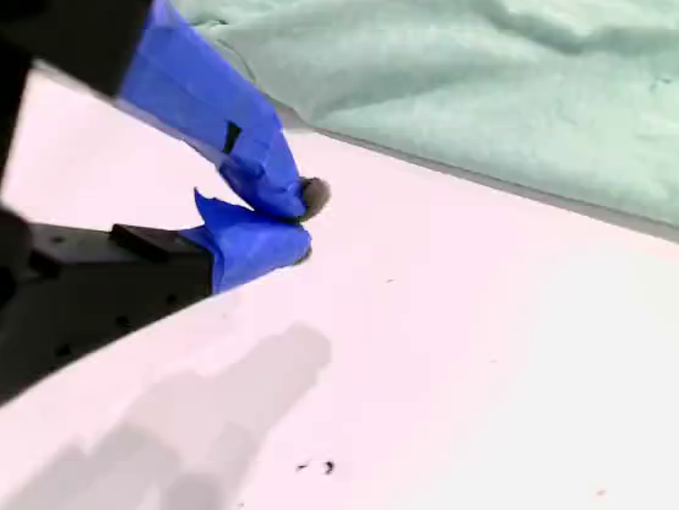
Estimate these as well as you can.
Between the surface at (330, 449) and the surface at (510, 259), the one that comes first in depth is the surface at (330, 449).
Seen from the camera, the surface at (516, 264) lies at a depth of 163 millimetres.
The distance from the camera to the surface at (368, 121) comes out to 202 millimetres.
